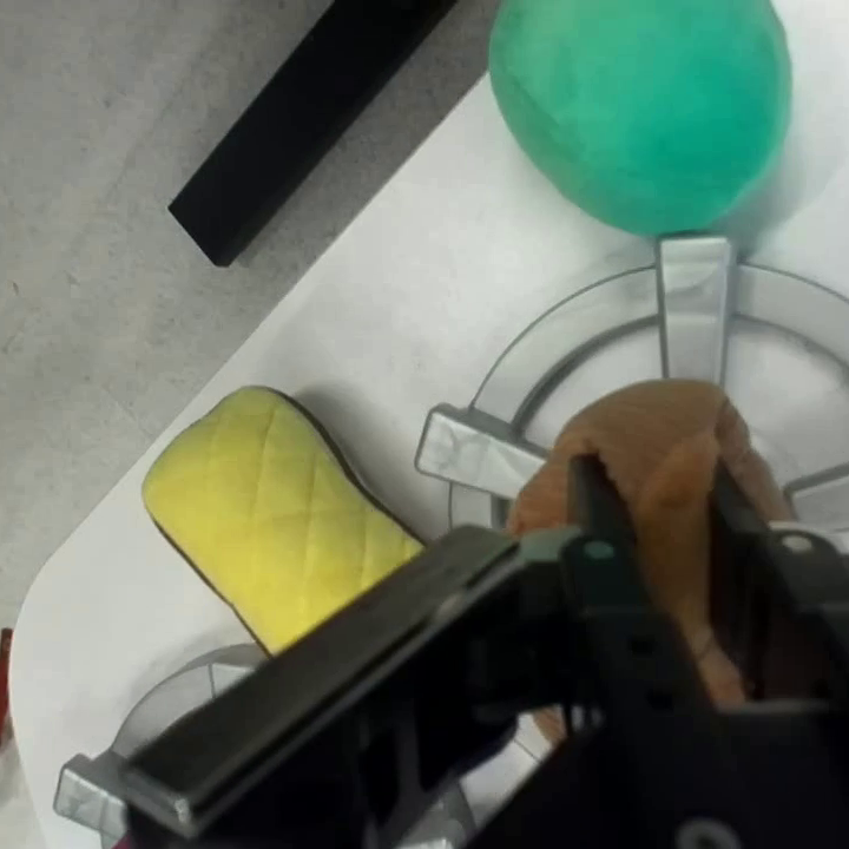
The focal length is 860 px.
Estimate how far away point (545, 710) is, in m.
0.13
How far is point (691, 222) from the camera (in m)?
0.18
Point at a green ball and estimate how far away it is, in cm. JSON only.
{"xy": [643, 84], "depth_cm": 16.5}
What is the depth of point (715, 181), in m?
0.17
